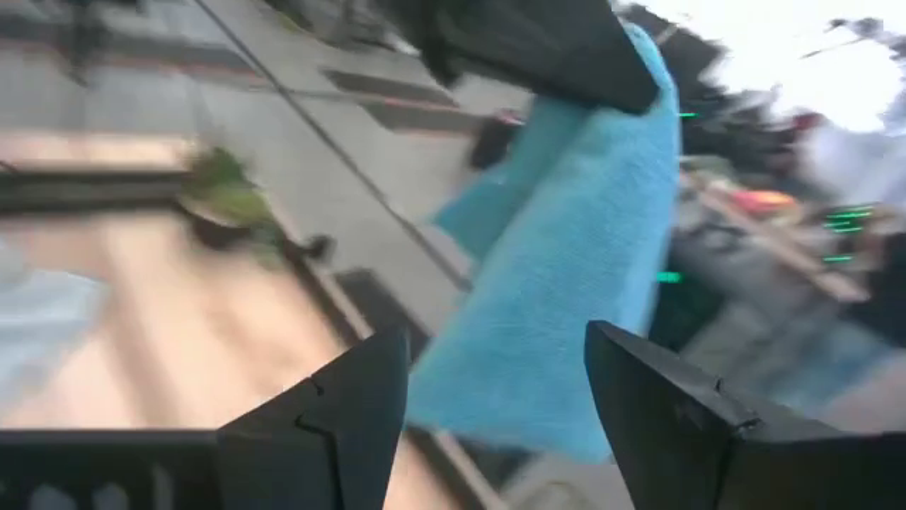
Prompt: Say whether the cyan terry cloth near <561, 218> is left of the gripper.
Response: No.

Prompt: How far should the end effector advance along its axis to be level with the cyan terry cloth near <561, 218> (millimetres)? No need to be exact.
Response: ~62mm.

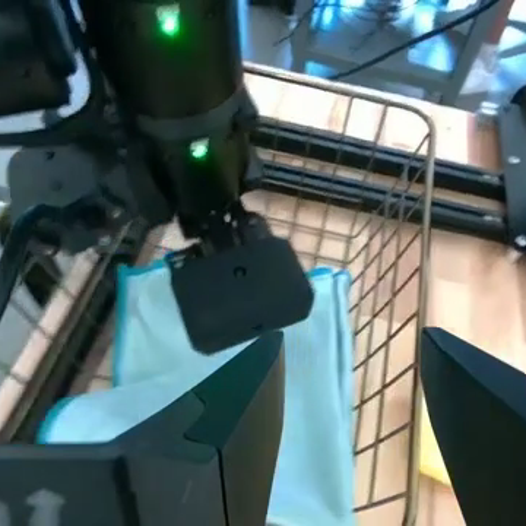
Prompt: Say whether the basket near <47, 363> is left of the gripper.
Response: Yes.

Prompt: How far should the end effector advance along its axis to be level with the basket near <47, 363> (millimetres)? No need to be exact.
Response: ~164mm.

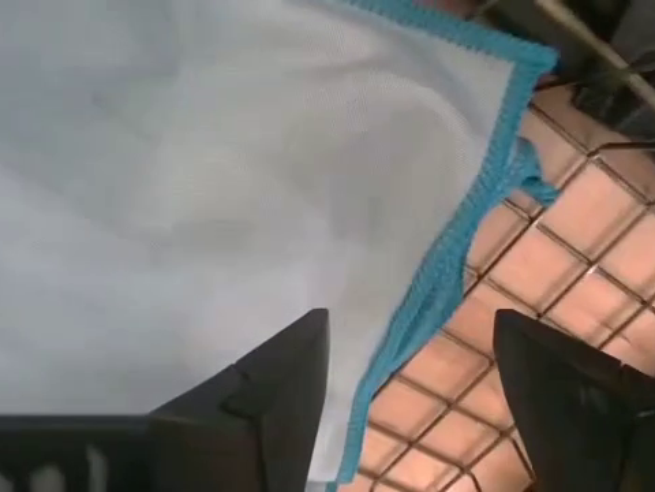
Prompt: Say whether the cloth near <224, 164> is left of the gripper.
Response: Yes.

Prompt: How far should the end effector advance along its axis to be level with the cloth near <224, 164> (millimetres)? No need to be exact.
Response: ~36mm.

